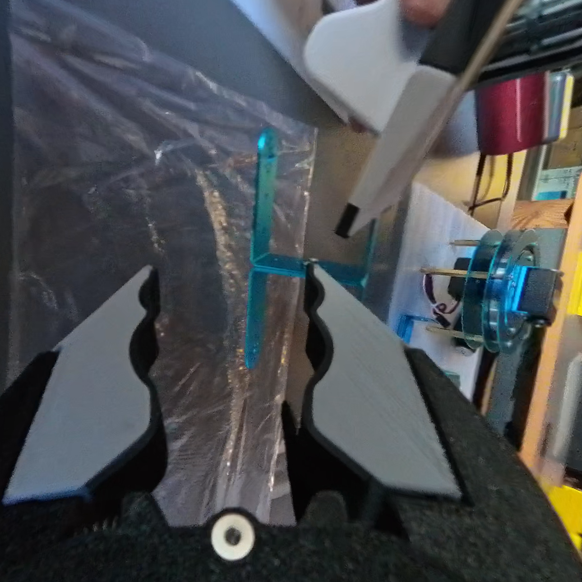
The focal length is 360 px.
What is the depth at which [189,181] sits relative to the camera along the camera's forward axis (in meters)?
0.183

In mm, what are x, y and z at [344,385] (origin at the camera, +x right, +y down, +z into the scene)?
(11, 21, 83)

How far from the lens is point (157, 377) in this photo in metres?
0.181

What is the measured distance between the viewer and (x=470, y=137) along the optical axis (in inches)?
17.86

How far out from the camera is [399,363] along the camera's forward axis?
0.091m

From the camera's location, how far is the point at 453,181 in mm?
436

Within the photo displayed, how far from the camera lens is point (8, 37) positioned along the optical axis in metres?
0.120

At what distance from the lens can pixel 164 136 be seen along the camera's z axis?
0.170 m

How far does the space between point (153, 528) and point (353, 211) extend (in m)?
0.133

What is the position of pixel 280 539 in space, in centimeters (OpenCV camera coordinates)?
(-0.2, 3.5, 5.0)

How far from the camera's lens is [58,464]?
5.8 cm

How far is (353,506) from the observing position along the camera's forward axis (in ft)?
0.224

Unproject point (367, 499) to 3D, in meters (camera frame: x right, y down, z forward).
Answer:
(0.012, 0.037, 0.065)
